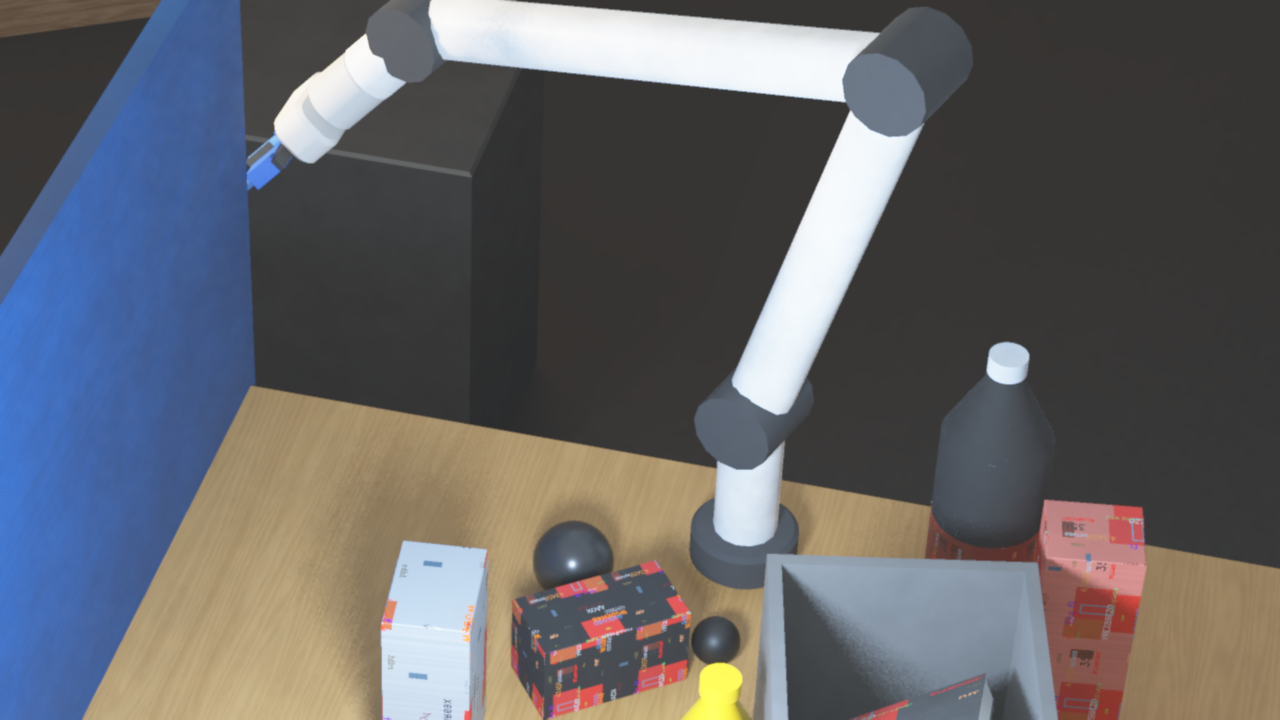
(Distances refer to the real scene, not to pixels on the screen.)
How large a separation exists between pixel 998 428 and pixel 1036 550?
0.14 meters

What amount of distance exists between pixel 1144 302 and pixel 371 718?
212.0cm

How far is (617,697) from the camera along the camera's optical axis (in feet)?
8.78

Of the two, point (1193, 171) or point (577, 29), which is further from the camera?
point (1193, 171)

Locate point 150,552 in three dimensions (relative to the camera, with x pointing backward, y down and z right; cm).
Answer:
(-274.3, 15.6, -39.7)

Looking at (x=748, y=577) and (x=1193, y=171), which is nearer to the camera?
(x=748, y=577)

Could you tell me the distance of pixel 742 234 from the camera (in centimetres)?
462.4

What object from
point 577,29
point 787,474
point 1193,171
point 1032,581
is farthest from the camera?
point 1193,171

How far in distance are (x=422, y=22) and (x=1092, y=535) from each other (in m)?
0.69

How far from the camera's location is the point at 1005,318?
4.50 meters

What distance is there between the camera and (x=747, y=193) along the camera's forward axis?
15.415ft

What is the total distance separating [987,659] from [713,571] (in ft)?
1.03

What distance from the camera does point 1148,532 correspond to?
4178 mm

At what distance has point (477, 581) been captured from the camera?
2.52m

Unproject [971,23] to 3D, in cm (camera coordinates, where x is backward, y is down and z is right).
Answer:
(-505.7, -50.4, 49.6)

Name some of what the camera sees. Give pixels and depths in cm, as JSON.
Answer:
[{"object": "ball", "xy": [715, 640], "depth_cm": 268.5}]

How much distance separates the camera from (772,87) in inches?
98.95

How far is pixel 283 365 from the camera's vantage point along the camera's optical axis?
402.2 centimetres
